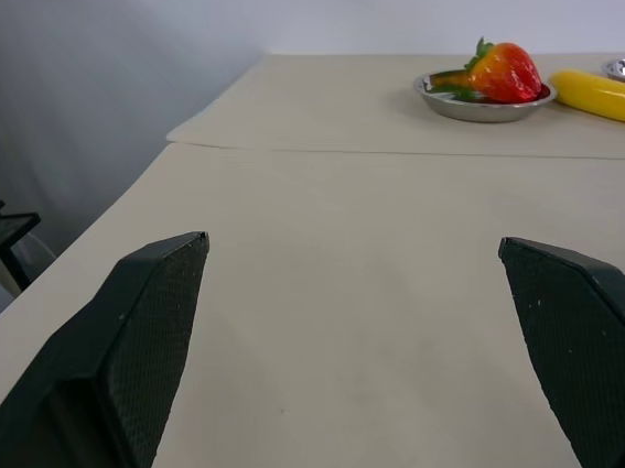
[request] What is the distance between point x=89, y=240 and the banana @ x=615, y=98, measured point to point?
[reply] around 19 inches
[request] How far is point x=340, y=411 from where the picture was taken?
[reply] around 6 inches
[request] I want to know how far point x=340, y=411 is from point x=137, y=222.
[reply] around 8 inches
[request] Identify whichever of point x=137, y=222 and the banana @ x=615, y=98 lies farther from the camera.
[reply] the banana @ x=615, y=98
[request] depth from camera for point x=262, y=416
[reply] around 6 inches
